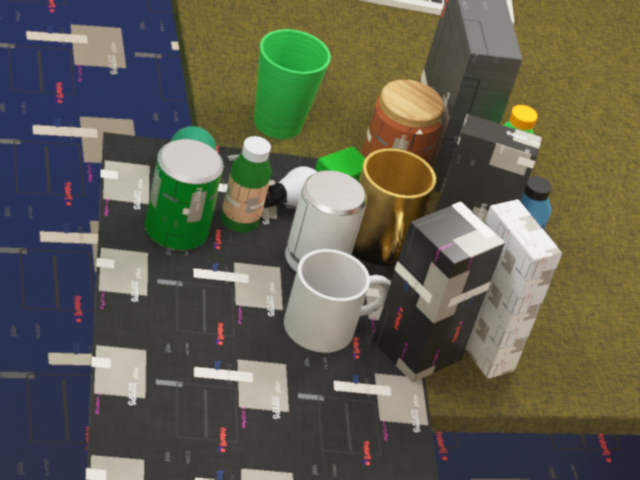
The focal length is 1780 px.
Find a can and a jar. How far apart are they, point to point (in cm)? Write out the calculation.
Can: at (326, 216), depth ~ 197.2 cm
Jar: at (405, 119), depth ~ 210.2 cm
Gap in the image plane ~ 14.9 cm
Depth gap = 210.2 - 197.2 = 13.0 cm
Total distance = sqrt(gap in the image plane**2 + depth gap**2) = sqrt(14.9**2 + 13.0**2) = 19.8 cm
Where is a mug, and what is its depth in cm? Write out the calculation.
Location: (325, 314)
Edge pixels: (318, 351), (350, 256)
Size in the image = sqrt((350 - 318)**2 + (351 - 256)**2) = 100 px
Actual size ~ 11.0 cm
Depth = focal length * actual size / size in the image = 1780 * 11.0 / 100 = 195.8 cm
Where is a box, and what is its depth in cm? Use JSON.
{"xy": [512, 289], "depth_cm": 190.6}
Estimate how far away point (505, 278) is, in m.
1.913
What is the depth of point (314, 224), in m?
1.985
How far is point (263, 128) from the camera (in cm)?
221.5
